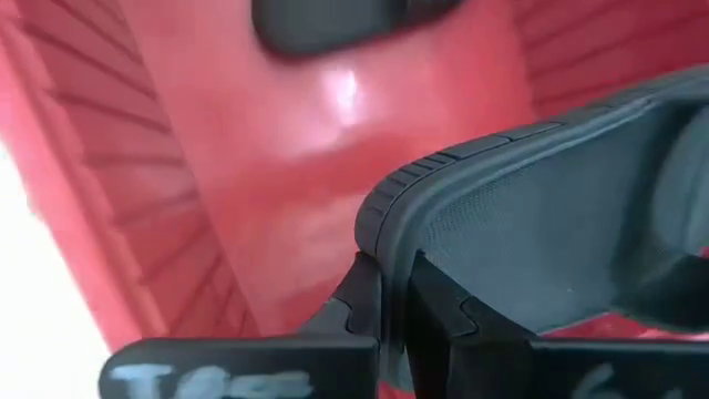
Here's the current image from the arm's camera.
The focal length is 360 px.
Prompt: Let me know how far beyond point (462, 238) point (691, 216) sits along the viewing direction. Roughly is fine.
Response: 35 mm.

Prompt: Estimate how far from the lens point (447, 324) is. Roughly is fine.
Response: 64 mm.

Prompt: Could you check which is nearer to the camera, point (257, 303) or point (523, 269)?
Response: Point (523, 269).

